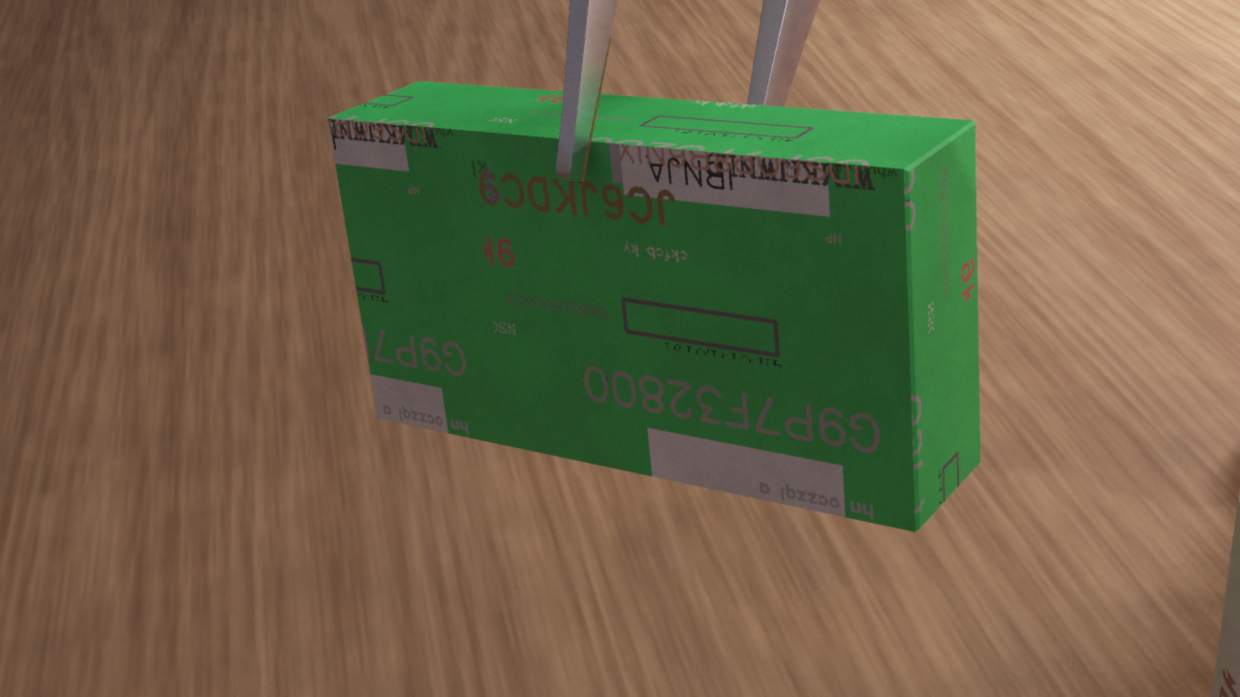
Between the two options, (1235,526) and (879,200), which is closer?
(879,200)

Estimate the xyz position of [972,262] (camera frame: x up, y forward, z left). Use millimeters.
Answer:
(21, 410, -85)

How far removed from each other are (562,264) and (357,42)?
885 millimetres

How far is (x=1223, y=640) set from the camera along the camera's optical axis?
1.476 ft

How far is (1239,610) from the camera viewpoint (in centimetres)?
43.4

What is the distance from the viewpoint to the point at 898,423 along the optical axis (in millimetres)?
397

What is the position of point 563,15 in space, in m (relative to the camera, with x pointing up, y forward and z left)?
(0.255, 1.300, 0.043)

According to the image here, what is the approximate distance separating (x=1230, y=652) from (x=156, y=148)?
0.843 metres

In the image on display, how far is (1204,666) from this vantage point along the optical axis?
610 mm

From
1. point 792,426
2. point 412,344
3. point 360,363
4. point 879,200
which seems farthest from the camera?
point 360,363

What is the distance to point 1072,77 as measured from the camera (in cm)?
111.6

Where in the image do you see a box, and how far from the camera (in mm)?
[676,289], 418 mm

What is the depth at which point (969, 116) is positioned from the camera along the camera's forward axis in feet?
3.511

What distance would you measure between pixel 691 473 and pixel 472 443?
0.346 m

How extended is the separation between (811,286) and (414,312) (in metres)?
0.127

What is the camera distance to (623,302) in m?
0.429

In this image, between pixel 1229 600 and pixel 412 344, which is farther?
pixel 412 344

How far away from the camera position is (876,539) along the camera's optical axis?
0.689 m
